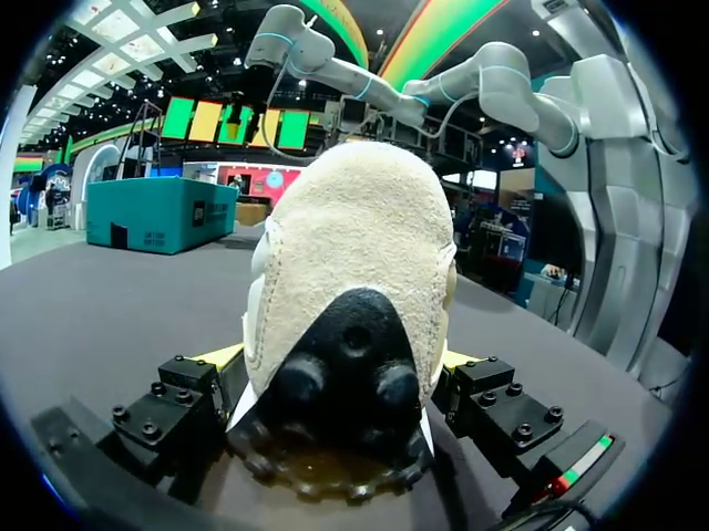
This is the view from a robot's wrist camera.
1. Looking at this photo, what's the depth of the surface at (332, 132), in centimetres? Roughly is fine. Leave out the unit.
219
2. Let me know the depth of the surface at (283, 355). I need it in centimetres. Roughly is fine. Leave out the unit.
5
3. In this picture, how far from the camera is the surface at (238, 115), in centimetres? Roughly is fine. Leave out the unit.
39
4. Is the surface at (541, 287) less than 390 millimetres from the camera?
No
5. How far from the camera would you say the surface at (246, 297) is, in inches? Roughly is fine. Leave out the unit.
9
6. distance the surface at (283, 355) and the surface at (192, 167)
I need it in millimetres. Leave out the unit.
5985
